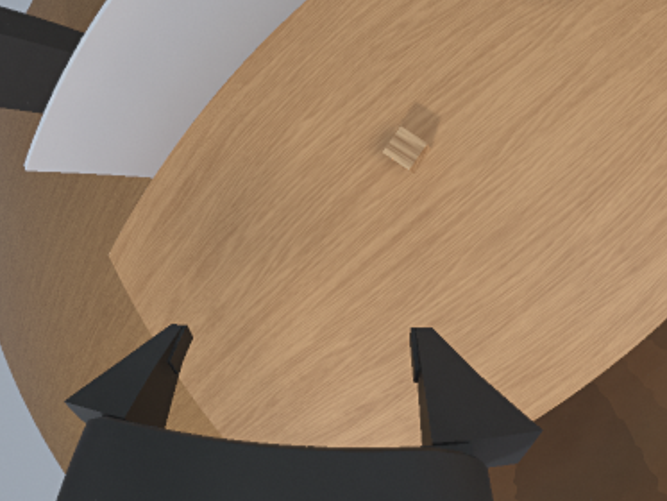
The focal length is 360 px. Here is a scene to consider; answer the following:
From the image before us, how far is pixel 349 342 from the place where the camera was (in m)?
0.430

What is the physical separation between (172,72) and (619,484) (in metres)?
1.046

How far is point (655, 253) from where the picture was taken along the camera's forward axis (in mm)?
283

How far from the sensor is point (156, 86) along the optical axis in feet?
2.116

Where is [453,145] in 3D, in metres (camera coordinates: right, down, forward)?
(0.128, -0.115, 0.363)

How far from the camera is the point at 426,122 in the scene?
1.219 ft

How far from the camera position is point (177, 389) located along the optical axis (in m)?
1.532

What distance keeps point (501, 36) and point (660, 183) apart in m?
0.250

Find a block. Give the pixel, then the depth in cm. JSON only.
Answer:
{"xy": [406, 149], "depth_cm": 35.0}

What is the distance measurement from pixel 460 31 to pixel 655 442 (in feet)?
1.953

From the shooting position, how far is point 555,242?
13.01 inches

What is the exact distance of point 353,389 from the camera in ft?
1.426

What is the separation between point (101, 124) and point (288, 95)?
1.555 ft

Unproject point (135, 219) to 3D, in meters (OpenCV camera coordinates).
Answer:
(-0.348, -0.055, 0.561)

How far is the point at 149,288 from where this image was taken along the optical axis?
1.840 feet
